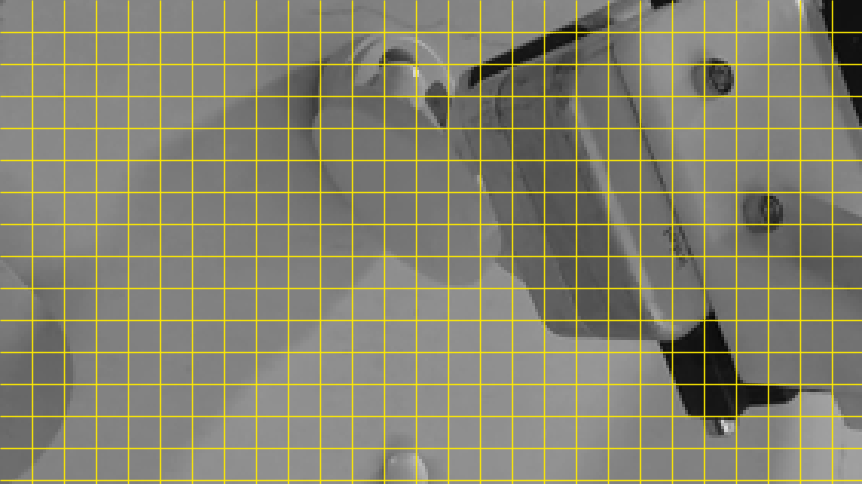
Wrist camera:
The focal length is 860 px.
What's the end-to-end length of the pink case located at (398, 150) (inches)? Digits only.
2.5
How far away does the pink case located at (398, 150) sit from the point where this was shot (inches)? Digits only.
7.5
